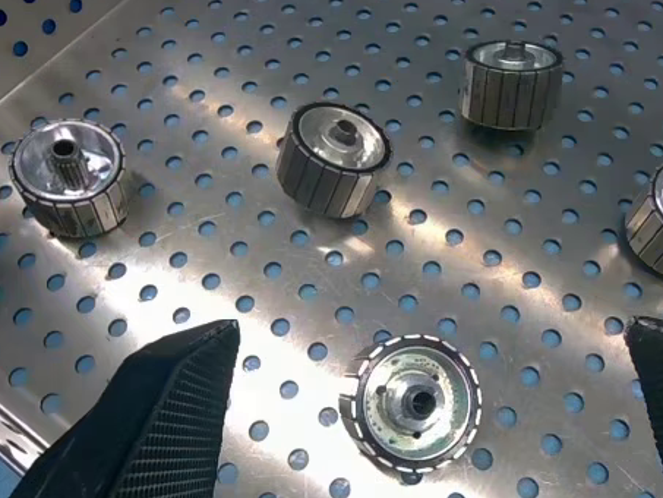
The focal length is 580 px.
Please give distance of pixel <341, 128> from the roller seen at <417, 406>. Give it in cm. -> 10.0
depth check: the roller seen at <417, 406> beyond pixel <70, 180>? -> no
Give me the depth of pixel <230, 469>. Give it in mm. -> 185
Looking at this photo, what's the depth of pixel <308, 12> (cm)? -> 27.6
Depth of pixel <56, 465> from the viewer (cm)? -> 6.3
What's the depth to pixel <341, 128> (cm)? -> 20.8
